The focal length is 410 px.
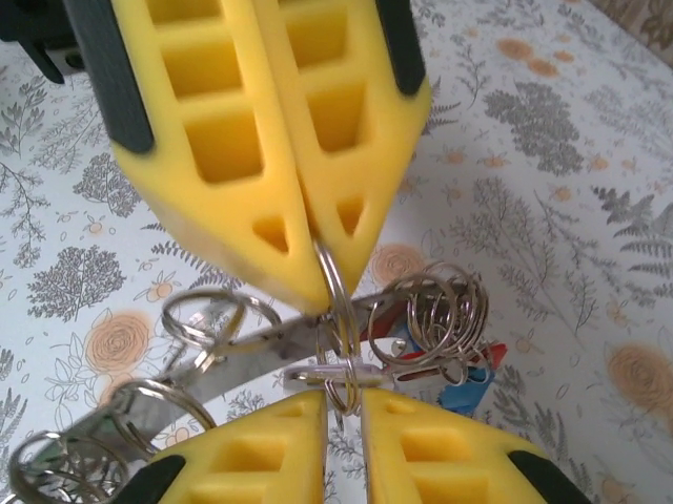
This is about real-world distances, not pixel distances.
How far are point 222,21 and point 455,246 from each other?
10.81 inches

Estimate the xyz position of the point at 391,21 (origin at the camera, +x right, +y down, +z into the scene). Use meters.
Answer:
(0.009, -0.038, 0.067)

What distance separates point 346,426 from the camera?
24.1 centimetres

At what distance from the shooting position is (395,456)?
2.47 inches

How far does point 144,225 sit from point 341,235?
286 mm

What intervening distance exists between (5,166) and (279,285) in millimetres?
386

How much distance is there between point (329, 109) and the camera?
6.8 cm

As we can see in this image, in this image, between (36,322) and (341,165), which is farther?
(36,322)

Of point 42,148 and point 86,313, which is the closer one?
point 86,313

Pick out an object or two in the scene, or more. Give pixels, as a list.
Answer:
- small split ring (334,281)
- long silvery band (237,352)
- silver key blade (347,370)

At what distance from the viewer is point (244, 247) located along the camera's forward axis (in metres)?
0.062

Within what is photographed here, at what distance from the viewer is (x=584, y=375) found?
0.263 m

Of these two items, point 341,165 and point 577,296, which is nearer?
point 341,165

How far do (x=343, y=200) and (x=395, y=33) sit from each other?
0.029 meters

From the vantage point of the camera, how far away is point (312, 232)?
67 mm

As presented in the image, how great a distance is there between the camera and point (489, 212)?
332mm

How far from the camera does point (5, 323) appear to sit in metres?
0.265

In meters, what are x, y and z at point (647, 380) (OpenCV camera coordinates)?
(0.199, 0.084, 0.263)
